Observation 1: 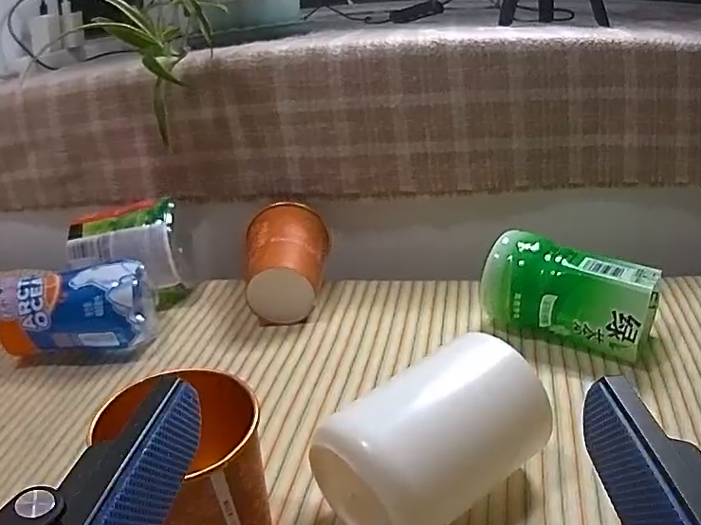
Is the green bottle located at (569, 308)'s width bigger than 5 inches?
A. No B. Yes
A
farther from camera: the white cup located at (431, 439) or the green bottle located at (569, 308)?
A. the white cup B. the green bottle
B
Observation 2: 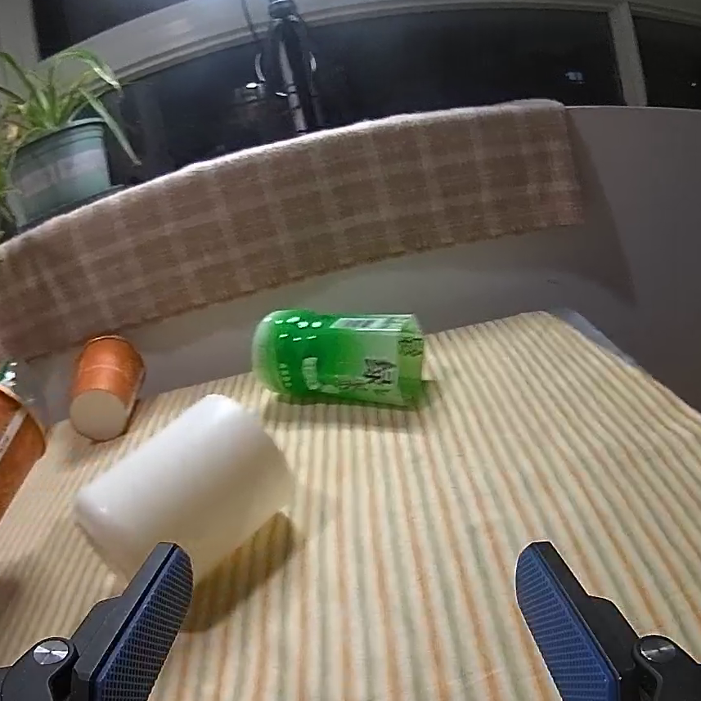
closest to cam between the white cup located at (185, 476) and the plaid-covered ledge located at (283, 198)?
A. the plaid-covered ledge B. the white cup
B
